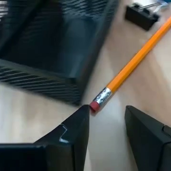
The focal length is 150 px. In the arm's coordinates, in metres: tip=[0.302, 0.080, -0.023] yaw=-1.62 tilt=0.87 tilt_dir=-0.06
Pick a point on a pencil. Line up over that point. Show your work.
Pencil: pixel (143, 49)
Spot straight below the gripper: (110, 113)
Error right in the picture ≈ 0.029 m
Error up in the picture ≈ 0.056 m
Picture right, in the arm's axes = (cos(yaw), sin(yaw)) = (cos(-1.62), sin(-1.62)) = (-0.049, -0.999)
Picture up, in the arm's axes = (-sin(yaw), cos(yaw)) = (0.999, -0.049)
Move = error right * picture right + error up * picture up = 0.029 * (-0.049, -0.999) + 0.056 * (0.999, -0.049) = (0.055, -0.032) m
Goal = tip + move = (0.302, 0.080) + (0.055, -0.032) = (0.357, 0.048) m
Distance to move = sqrt(0.055^2 + (-0.032)^2) = 0.064 m
Lined up to begin with (within 0.02 m)? 0.064 >= 0.02, so no
